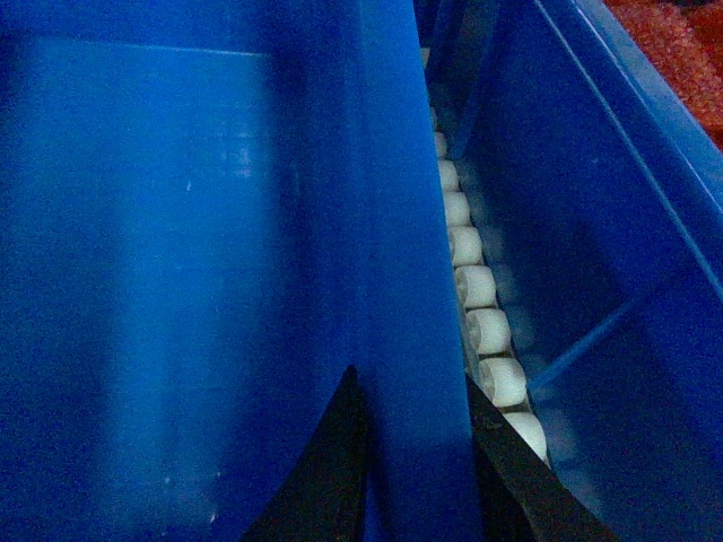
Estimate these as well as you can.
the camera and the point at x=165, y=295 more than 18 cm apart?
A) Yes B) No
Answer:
A
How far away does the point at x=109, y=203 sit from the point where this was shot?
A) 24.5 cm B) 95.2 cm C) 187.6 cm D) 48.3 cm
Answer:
A
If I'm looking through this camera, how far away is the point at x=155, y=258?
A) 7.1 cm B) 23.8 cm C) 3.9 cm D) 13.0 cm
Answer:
B
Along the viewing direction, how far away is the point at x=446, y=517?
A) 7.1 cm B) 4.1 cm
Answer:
A
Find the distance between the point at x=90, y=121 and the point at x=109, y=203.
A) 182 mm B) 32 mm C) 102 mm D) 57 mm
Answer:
D
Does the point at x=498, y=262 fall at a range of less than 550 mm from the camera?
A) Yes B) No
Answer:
A
